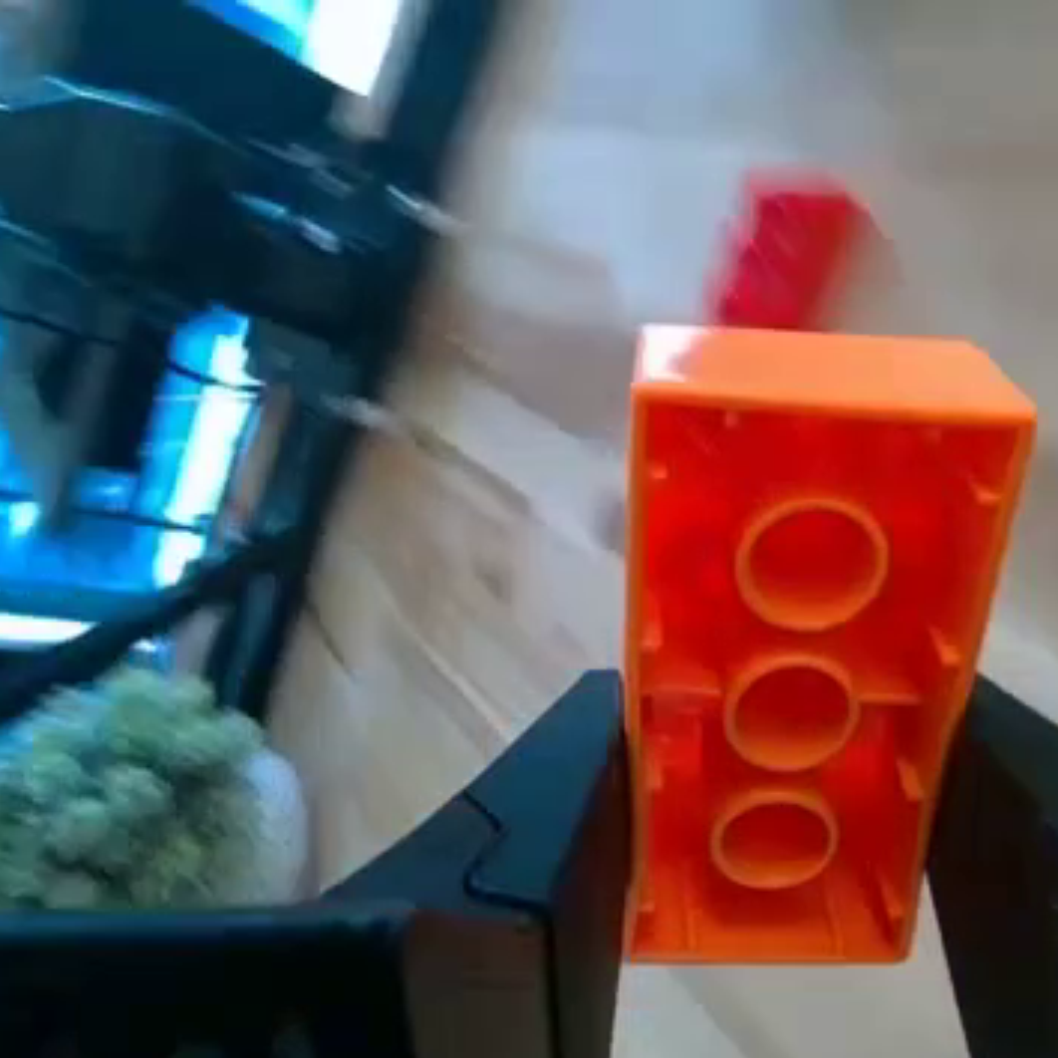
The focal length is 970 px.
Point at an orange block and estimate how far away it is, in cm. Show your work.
Location: (829, 446)
Opposite edges: (624, 642), (974, 653)
Size in the image = √((974 - 624)² + (653 - 642)²) = 350 px
True size ≈ 3.1 cm
Distance from the camera = focal length × true size / size in the image = 970 × 3.1 / 350 = 8.6 cm
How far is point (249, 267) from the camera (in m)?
0.462
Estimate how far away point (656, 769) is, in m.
0.093
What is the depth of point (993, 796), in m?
0.077
